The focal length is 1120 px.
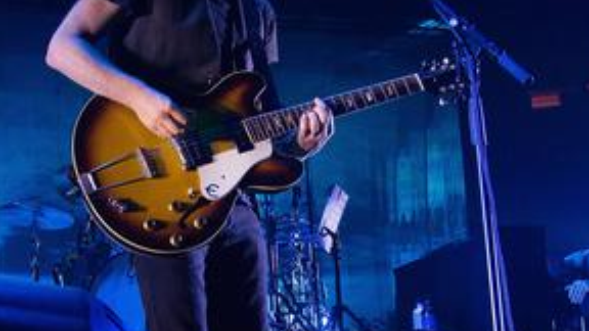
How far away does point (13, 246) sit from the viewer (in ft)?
30.4

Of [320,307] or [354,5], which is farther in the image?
[354,5]

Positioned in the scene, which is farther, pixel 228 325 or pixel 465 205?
pixel 465 205

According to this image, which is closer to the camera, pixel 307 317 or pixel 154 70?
pixel 154 70

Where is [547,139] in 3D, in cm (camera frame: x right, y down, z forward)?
(253, -26, 1153)

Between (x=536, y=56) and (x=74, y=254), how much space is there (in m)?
5.59

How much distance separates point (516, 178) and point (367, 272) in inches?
69.4

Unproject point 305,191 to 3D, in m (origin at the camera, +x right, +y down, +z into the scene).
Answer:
(0.10, 0.24, 10.33)

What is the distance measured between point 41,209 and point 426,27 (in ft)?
16.3

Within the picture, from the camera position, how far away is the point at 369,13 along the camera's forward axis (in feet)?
36.9

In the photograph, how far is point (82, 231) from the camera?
8.09 m

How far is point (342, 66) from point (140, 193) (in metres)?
8.71

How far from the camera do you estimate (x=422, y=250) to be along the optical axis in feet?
37.3

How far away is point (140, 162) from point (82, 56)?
309 mm

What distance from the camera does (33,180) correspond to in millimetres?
9521

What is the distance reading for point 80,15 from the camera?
9.51 feet

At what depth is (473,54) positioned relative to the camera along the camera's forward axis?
13.5 ft

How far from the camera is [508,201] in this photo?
1127cm

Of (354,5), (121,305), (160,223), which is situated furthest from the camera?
(354,5)

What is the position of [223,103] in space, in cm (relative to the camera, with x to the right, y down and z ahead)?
(-19, -17, 297)

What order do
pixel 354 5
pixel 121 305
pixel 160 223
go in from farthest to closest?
pixel 354 5 > pixel 121 305 > pixel 160 223

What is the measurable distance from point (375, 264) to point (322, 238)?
2516 millimetres

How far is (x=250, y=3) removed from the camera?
320 centimetres
